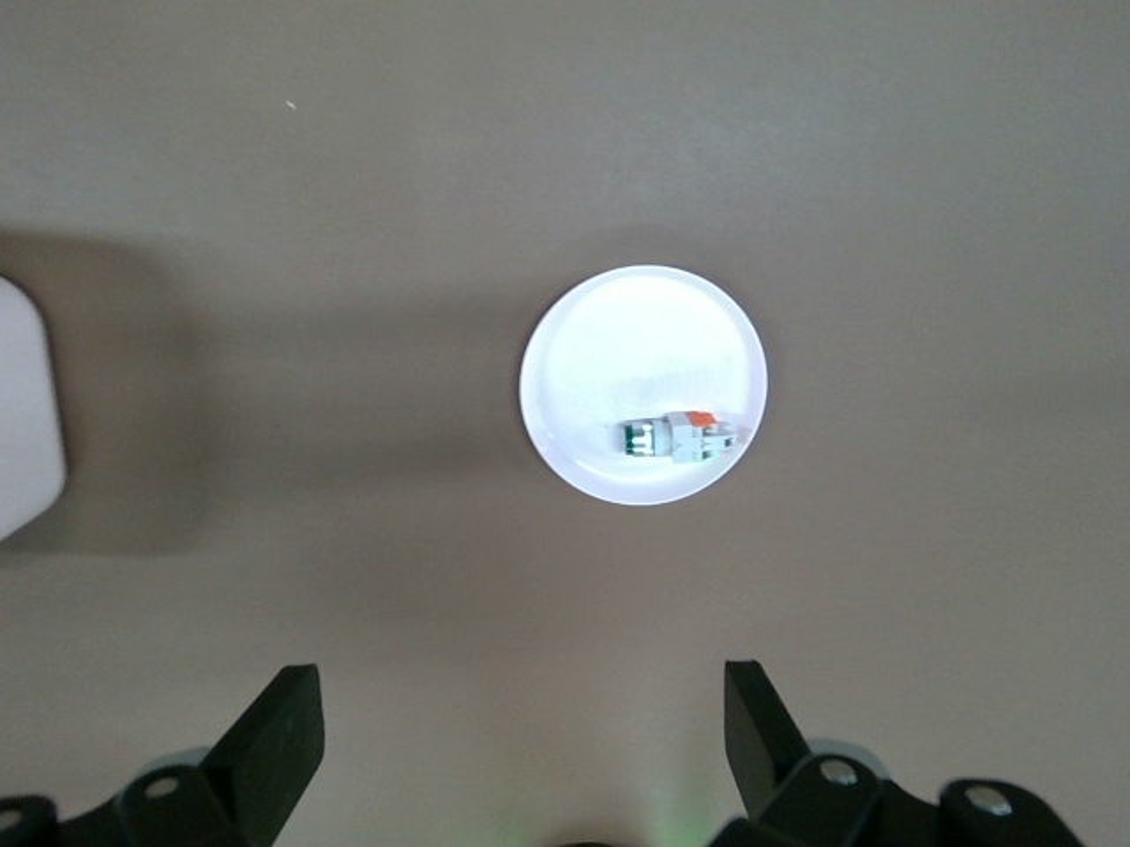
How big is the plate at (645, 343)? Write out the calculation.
Physical span ≈ 18.5 cm
Edges: (556, 472), (730, 298)
Span in the image = √((730 - 556)² + (472 - 298)²) = 246 px
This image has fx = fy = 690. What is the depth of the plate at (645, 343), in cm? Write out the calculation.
Distance from the camera = focal length × physical span / span in the image = 690 × 18.5 / 246 = 51.9 cm
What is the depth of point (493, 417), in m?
0.533
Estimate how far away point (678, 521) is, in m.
0.559
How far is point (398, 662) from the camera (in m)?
0.596
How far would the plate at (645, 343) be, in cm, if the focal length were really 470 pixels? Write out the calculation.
Distance from the camera = focal length × physical span / span in the image = 470 × 18.5 / 246 = 35.3 cm
